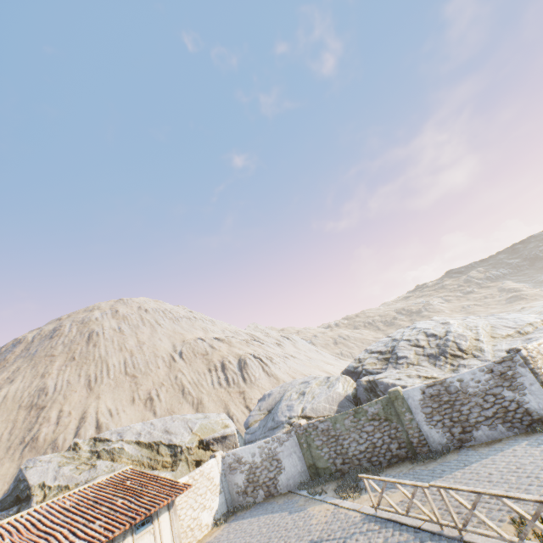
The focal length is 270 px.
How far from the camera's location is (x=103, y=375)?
157 ft

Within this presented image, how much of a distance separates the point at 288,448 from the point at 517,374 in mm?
12771

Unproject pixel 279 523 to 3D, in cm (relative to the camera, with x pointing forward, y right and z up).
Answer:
(1258, 37, -1165)

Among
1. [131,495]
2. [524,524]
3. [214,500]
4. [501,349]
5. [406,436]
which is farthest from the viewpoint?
[501,349]

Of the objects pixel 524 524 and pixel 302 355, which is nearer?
pixel 524 524

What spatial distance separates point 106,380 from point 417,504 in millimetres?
52041

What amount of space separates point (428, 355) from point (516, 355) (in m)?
8.75

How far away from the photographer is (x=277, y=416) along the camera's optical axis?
1992cm

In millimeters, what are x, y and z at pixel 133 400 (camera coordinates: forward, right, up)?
(42312, -21487, -20165)

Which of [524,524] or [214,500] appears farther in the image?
[214,500]

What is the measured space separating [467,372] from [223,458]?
50.3 feet

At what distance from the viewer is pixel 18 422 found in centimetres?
3900

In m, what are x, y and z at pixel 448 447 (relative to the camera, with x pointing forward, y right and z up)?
(13.02, 8.48, -8.44)

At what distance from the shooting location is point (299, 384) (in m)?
24.5

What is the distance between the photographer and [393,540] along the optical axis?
8406mm

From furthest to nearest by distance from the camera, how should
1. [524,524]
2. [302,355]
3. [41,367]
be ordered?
[302,355], [41,367], [524,524]

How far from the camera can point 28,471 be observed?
58.2ft

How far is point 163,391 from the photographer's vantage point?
44375 millimetres

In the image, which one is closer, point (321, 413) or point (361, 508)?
point (361, 508)

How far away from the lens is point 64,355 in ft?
180

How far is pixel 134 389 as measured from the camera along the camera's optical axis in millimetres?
45219

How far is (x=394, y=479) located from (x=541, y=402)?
26.5 feet

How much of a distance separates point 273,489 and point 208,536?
4134 mm
